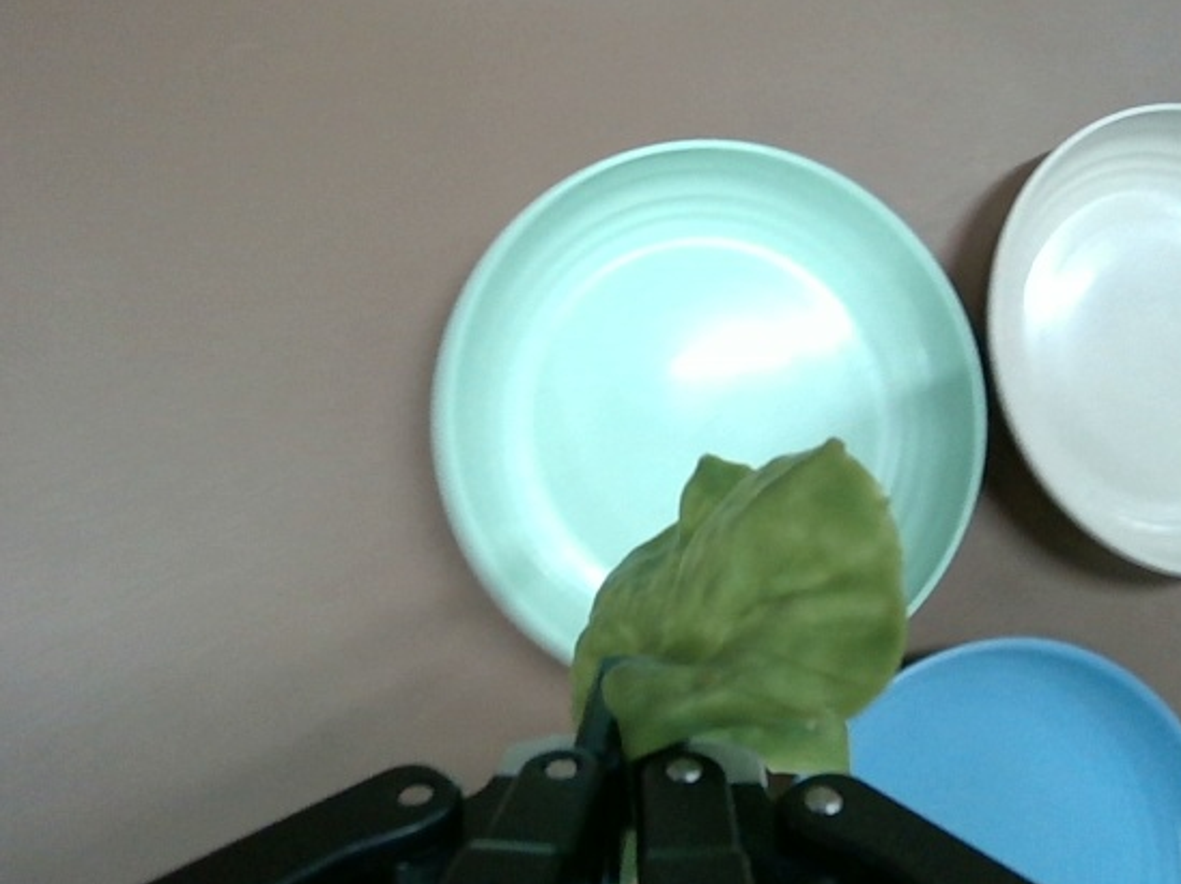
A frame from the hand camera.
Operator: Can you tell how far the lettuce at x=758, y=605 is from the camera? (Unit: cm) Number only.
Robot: 13.7
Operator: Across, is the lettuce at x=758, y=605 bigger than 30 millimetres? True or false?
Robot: True
